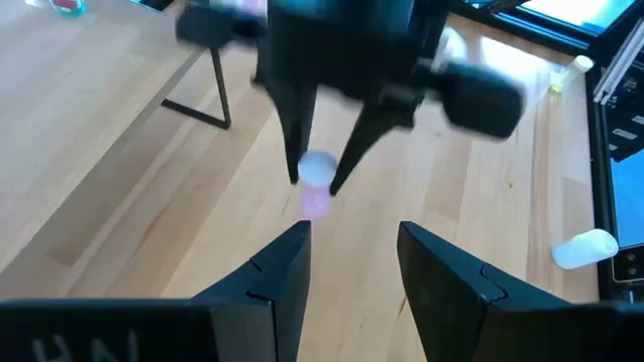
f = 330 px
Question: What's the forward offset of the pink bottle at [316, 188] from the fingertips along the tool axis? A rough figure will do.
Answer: 11 cm.

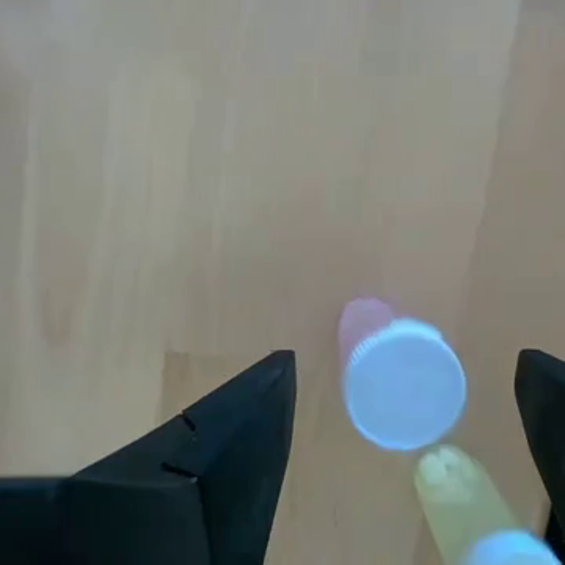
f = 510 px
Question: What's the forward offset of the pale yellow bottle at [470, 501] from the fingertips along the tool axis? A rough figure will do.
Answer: 2 cm.

